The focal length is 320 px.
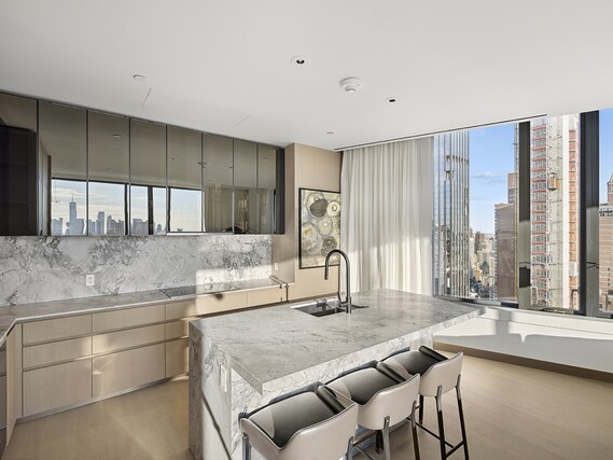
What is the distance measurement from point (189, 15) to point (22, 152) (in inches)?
75.0

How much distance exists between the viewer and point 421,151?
3.98m

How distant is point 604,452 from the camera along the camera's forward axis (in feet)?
6.94

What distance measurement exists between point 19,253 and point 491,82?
13.9 feet

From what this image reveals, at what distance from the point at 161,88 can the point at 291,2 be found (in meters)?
1.46

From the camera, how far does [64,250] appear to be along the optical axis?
10.1ft

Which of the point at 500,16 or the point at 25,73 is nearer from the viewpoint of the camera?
the point at 500,16

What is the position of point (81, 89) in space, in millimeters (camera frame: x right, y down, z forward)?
(-1792, -1116, 2550)

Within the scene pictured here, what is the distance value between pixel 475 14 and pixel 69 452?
3.67 m

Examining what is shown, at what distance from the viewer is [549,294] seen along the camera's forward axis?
3.43 m

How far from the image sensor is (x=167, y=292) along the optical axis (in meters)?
3.45

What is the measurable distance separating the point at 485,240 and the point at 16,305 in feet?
15.9

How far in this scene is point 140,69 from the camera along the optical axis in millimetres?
2251

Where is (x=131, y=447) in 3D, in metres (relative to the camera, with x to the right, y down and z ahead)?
(-1.21, 1.51, 2.22)

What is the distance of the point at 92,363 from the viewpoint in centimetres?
274

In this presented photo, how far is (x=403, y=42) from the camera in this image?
74.8 inches

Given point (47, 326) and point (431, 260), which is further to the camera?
point (431, 260)

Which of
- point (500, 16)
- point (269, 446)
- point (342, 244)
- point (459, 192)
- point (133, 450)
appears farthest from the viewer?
point (342, 244)

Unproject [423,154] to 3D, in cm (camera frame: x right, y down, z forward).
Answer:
(149, -95, 396)

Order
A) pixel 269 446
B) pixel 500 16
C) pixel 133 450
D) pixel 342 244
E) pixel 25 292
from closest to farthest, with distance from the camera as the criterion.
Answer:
1. pixel 269 446
2. pixel 500 16
3. pixel 133 450
4. pixel 25 292
5. pixel 342 244

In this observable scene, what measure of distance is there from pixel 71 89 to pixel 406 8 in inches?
101

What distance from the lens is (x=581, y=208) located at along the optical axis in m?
3.28

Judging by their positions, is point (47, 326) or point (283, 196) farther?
point (283, 196)
